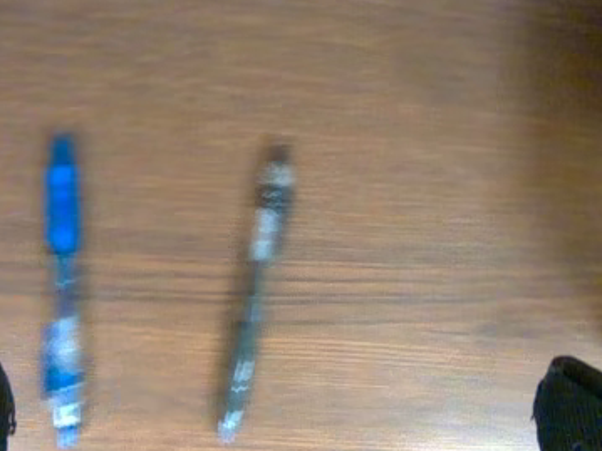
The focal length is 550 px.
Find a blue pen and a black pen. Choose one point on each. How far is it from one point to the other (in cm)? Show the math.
Blue pen: at (64, 371), depth ≈ 25.1 cm
Black pen: at (275, 178), depth ≈ 26.9 cm
Offset across the image ≈ 13.2 cm
Depth offset = 26.9 - 25.1 = 1.8 cm
Total distance = √(offset across the image² + depth offset²) = √(13.2² + 1.8²) = 13.3 cm
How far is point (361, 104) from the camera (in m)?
0.284
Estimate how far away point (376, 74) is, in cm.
28.6
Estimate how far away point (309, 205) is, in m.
0.276
